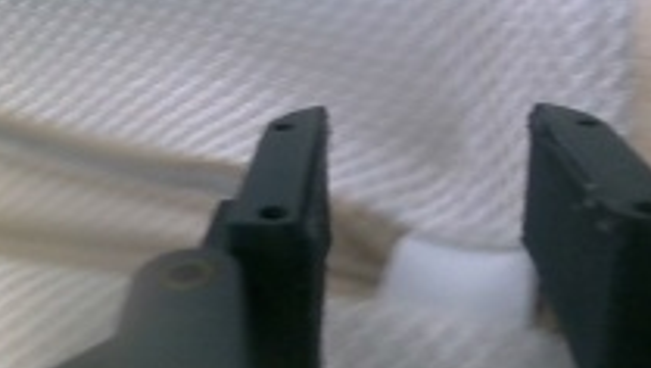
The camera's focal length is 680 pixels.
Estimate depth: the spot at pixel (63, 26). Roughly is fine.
17 centimeters
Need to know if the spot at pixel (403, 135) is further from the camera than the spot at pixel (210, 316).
yes
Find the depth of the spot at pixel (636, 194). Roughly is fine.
7 centimeters
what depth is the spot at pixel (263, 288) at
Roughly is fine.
8 centimeters
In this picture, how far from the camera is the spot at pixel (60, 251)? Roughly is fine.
16 centimeters
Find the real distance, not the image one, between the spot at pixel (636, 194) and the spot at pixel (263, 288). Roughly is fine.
4 centimeters
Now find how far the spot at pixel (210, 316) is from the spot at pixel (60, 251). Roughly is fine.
10 centimeters
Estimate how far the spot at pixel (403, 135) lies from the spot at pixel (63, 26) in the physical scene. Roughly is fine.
9 centimeters
